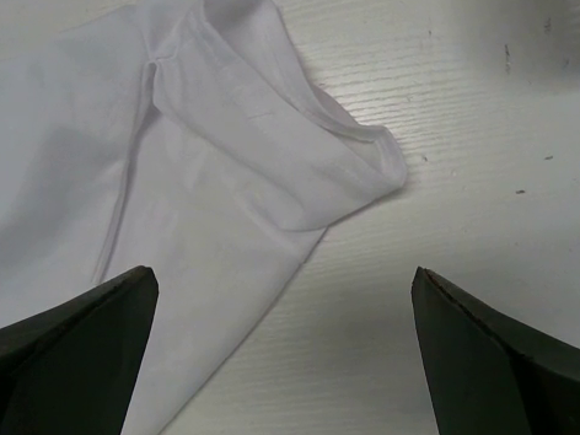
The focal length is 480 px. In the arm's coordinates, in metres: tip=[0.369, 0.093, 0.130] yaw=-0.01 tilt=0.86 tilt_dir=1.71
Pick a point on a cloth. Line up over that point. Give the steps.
Cloth: pixel (165, 139)
Where the gripper would land: (327, 248)
Error right in the image ≈ -0.094 m
Error up in the image ≈ 0.060 m
Image right, in the arm's axes = (cos(yaw), sin(yaw)) = (cos(-0.01), sin(-0.01)) = (1.000, -0.010)
Image up, in the arm's axes = (-sin(yaw), cos(yaw)) = (0.010, 1.000)
Move = error right × image right + error up × image up = -0.094 × (1.000, -0.010) + 0.060 × (0.010, 1.000) = (-0.093, 0.061) m
Target = tip + move = (0.369, 0.093) + (-0.093, 0.061) = (0.276, 0.154) m
Distance to move = √((-0.093)² + 0.061²) = 0.111 m
Lined up to begin with (within 0.02 m)? 0.111 ≥ 0.02, so no
